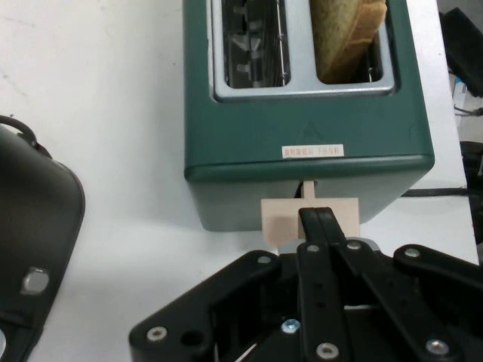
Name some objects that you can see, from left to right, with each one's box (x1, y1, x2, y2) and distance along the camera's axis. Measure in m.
1. green toaster: [183, 0, 434, 232], 0.226 m
2. bread slice: [310, 0, 387, 84], 0.248 m

